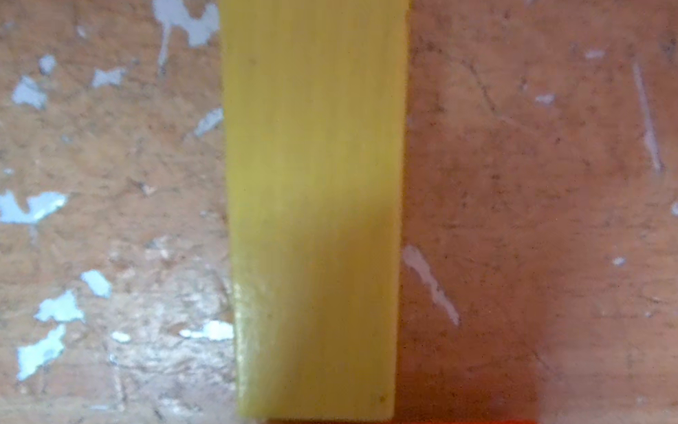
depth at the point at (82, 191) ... 100 mm
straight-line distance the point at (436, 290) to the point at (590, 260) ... 33 mm
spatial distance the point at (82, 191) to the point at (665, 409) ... 133 mm
